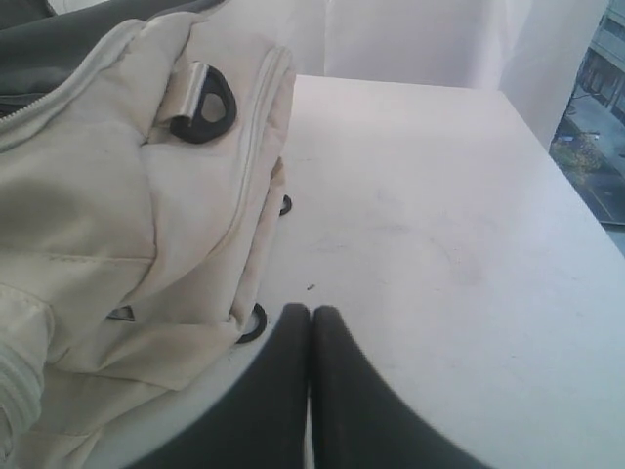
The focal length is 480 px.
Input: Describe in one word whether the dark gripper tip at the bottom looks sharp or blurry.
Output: Blurry
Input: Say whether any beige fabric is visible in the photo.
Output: Yes, there is beige fabric on the left side.
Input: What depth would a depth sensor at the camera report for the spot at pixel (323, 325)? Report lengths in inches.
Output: Roughly 4.1 in
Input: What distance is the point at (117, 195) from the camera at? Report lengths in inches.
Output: Roughly 7.3 in
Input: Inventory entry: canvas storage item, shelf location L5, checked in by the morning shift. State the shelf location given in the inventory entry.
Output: The shelf location is L5.
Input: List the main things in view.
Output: Beige fabric item, white surface, dark gripper tip
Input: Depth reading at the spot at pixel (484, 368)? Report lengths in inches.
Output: Roughly 12.4 in
